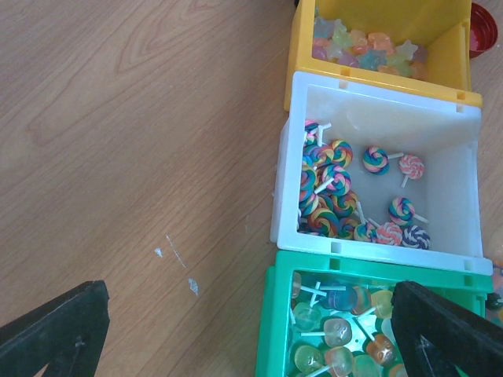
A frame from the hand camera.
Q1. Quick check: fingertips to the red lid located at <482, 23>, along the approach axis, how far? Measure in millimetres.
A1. about 298 millimetres

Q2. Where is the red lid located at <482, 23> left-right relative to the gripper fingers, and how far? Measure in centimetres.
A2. right: 24.6 centimetres

